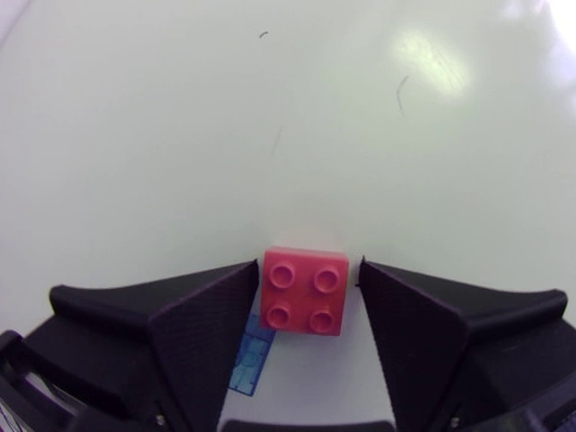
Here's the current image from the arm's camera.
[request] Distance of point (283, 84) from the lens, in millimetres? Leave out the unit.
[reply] 121
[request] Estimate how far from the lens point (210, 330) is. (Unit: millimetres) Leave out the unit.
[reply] 81
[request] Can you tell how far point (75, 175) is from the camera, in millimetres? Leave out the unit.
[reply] 136
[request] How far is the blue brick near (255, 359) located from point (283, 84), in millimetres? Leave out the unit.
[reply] 132
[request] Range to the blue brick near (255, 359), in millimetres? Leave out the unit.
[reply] 117
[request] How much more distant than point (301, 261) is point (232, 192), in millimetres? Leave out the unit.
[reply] 22
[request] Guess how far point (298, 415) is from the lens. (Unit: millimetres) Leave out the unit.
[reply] 118
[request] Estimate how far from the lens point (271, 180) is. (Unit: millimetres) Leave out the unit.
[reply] 121
